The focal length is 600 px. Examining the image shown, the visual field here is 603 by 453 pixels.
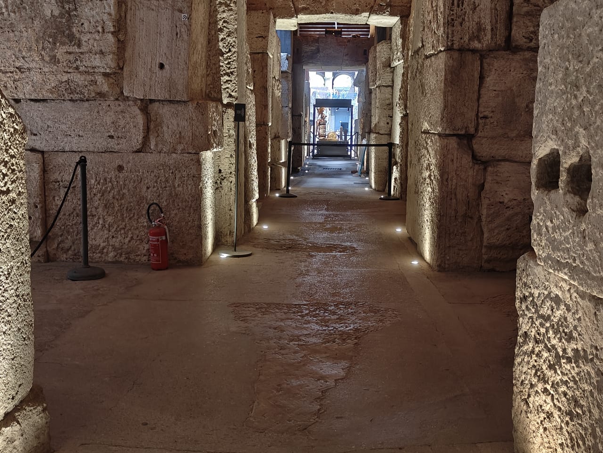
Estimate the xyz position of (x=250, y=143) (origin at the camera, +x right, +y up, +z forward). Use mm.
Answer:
(-609, 992, 7130)

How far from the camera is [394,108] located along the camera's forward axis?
1066cm

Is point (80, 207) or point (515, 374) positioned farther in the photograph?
point (80, 207)

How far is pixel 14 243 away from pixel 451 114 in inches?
149

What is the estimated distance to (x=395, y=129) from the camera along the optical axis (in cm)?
1015

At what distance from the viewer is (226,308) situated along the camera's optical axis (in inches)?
164

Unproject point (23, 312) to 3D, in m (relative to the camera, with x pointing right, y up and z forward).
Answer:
(-1.03, -0.32, 2.22)

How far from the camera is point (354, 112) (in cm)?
2608

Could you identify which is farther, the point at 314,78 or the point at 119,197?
the point at 314,78

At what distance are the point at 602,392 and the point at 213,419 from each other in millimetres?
1619

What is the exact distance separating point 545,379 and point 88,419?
1.88 meters

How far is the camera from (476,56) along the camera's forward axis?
4.90 m

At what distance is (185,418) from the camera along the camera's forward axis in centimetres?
266

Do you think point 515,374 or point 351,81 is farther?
point 351,81

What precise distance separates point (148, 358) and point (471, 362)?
5.79 ft

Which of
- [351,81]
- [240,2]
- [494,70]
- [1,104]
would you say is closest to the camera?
[1,104]

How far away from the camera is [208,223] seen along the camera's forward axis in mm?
5591

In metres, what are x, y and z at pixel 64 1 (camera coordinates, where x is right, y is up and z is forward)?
(-1.95, 1.85, 4.91)

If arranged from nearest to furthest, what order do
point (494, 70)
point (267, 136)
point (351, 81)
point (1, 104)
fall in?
point (1, 104)
point (494, 70)
point (267, 136)
point (351, 81)

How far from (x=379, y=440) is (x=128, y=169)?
3540mm

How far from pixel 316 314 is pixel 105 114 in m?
2.58

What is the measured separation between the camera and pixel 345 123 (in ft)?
105

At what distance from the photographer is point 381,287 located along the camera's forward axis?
4702 millimetres
